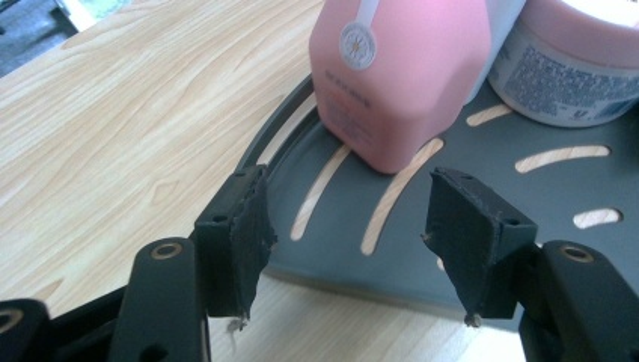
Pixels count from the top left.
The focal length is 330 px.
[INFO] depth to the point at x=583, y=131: 19.8 cm
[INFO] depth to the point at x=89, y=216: 20.4 cm
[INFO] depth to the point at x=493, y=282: 7.7 cm
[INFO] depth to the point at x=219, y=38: 26.7 cm
